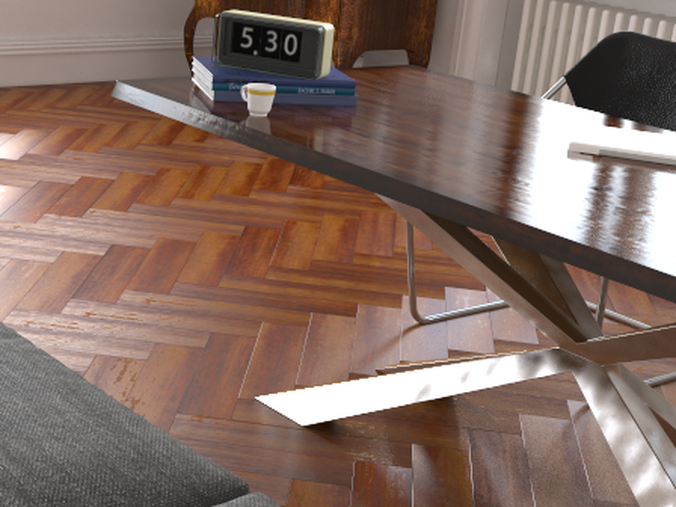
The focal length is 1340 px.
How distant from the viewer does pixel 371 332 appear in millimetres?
3914

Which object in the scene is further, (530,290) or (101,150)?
(101,150)

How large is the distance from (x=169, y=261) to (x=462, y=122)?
1.51 metres

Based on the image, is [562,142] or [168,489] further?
[562,142]

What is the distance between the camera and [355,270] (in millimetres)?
4464

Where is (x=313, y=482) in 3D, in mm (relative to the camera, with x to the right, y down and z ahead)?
(-55, 507, 2954)

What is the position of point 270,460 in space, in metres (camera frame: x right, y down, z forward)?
(-0.15, 0.47, 3.03)

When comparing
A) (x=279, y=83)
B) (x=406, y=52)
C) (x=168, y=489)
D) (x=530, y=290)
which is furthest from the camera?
(x=406, y=52)

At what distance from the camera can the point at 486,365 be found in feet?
9.85

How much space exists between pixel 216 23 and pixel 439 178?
2.85 ft

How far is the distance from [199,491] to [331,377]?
147 cm

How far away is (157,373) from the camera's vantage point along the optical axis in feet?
11.3

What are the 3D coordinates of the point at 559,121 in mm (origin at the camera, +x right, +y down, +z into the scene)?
(520, -311, 3256)

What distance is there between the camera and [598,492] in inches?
121

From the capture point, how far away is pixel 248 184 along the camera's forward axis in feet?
17.7

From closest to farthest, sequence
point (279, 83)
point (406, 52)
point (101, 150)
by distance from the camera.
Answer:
point (279, 83)
point (101, 150)
point (406, 52)

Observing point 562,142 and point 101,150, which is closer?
point 562,142

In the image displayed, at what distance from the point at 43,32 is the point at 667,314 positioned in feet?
12.6

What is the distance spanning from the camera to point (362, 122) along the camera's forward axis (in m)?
3.02

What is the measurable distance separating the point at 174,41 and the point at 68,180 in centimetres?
244

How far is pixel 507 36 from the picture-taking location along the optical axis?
6548mm

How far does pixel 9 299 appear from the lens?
3849 millimetres

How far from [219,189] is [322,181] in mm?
491
